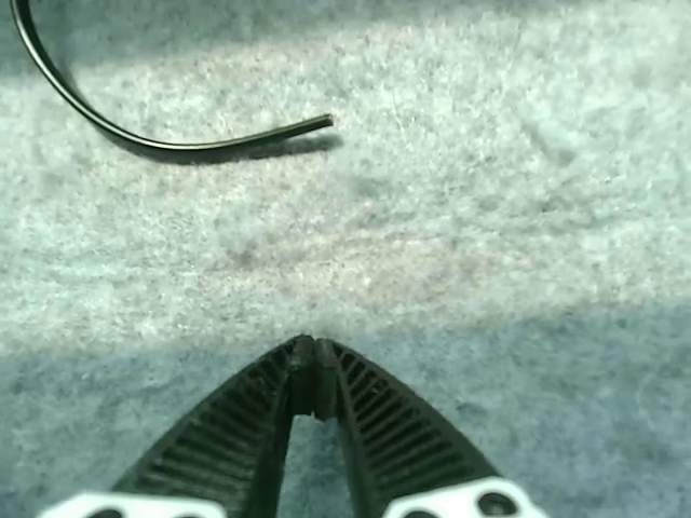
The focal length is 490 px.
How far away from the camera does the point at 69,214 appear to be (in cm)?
15.4

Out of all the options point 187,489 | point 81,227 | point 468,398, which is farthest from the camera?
point 81,227

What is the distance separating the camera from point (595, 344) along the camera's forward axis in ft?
0.429

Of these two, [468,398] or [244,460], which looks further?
[468,398]

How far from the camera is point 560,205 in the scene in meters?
0.137

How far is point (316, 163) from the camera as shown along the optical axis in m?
0.147

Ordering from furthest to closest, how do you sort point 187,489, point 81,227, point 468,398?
point 81,227
point 468,398
point 187,489

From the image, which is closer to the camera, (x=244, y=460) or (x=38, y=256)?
(x=244, y=460)

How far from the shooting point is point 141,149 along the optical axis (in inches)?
6.07

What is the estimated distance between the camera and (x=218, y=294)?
14.4 centimetres

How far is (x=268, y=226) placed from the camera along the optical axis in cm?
14.6

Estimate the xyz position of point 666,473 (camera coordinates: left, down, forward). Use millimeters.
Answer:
(-78, 55, 124)

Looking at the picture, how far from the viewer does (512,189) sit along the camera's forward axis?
0.458ft

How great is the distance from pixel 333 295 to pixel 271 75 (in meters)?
0.072

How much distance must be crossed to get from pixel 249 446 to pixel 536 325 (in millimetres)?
84

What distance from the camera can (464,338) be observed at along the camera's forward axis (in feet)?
0.442

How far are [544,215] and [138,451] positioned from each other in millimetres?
134

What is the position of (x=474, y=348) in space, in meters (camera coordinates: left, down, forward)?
(-0.031, 0.024, 0.134)

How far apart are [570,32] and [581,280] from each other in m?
0.074

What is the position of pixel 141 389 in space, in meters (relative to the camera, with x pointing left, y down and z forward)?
(0.064, 0.038, 0.143)

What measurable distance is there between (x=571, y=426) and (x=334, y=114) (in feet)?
0.363

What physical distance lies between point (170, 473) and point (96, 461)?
83 mm
